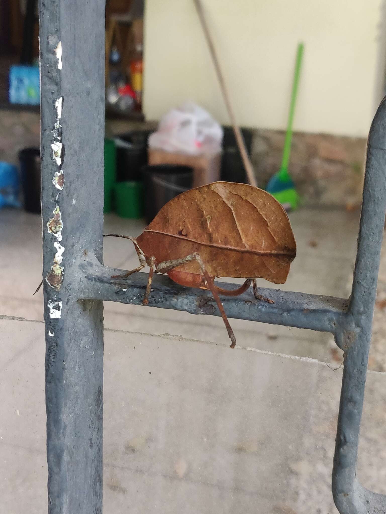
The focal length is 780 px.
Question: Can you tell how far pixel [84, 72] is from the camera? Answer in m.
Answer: About 1.644 m from the camera.

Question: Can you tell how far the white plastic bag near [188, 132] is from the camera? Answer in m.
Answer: About 3.760 m from the camera.

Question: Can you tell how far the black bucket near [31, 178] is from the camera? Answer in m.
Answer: About 3.762 m from the camera.

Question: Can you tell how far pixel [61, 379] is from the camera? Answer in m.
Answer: About 1.675 m from the camera.

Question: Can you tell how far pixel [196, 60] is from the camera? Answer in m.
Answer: About 3.931 m from the camera.

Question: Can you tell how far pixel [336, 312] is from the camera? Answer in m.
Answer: About 1.627 m from the camera.

